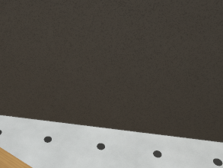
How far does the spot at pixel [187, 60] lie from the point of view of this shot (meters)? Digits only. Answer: 0.58
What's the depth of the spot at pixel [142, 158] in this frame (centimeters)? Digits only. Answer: 28
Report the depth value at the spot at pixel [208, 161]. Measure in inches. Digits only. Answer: 11
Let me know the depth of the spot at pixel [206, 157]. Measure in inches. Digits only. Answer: 12
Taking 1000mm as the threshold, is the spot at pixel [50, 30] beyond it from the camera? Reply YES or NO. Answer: NO.
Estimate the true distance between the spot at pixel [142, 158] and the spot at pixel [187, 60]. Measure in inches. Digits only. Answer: 13
